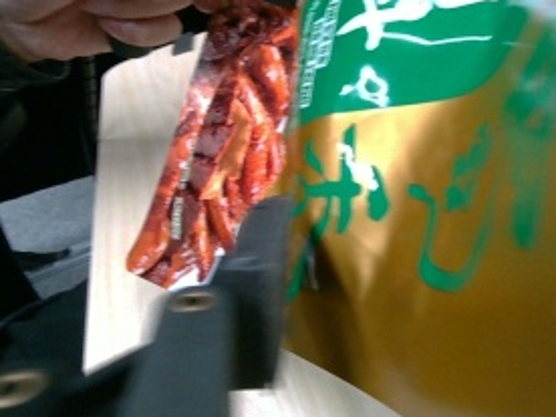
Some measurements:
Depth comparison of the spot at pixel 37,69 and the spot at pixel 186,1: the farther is the spot at pixel 37,69.
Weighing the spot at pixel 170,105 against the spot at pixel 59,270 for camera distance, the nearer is the spot at pixel 170,105.
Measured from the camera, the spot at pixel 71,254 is one hundred thirty-two centimetres away.
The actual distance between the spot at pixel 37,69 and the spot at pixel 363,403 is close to twenty-four centimetres.
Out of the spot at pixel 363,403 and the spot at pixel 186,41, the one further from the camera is the spot at pixel 186,41.
